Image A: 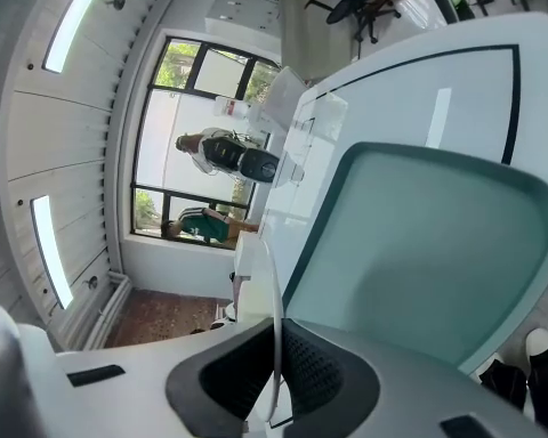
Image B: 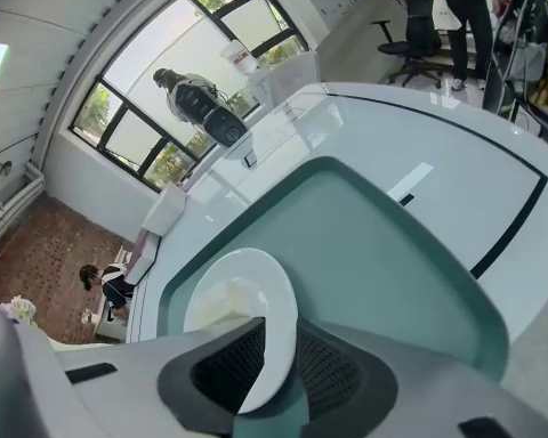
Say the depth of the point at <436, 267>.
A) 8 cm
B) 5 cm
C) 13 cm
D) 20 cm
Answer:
A
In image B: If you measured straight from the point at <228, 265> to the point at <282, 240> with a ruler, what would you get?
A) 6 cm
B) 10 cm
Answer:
A
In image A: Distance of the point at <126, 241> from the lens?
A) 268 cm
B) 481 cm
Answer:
A
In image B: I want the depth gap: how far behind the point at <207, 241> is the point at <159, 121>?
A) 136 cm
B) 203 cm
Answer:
B
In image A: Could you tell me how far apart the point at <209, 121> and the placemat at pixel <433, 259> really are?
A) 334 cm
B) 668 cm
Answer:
A
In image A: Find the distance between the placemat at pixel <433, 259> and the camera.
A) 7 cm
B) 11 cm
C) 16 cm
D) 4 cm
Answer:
B
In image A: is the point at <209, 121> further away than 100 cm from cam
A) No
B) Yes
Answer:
B
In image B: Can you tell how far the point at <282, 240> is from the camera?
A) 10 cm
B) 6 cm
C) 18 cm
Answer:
C
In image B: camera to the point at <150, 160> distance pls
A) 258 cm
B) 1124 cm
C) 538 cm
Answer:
A
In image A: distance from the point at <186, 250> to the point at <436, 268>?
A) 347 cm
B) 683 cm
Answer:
A
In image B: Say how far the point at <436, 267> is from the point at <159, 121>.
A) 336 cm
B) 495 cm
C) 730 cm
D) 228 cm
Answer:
A
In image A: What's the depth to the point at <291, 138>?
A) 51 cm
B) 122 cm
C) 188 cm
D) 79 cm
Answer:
A
